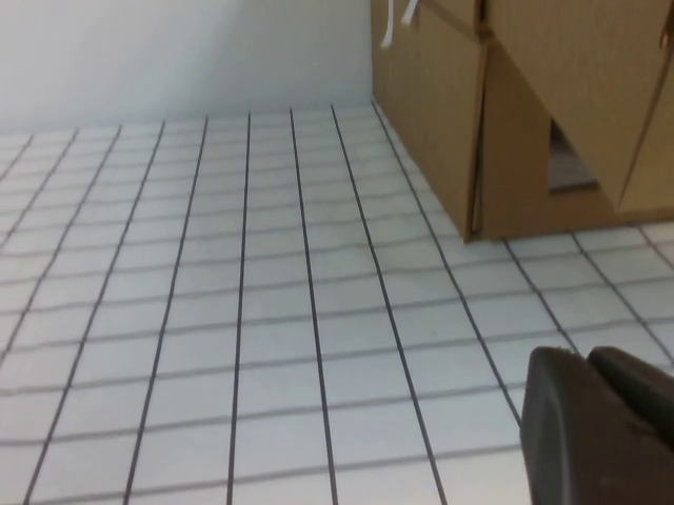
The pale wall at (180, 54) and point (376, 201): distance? about 27.9 cm
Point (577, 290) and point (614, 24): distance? about 19.4 cm
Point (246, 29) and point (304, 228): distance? about 26.8 cm
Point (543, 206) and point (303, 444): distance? about 22.7 cm
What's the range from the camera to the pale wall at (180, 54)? about 63.2 cm
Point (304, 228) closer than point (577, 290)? no
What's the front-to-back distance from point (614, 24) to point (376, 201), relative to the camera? about 26.3 cm
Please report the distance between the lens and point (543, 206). about 41.9 cm
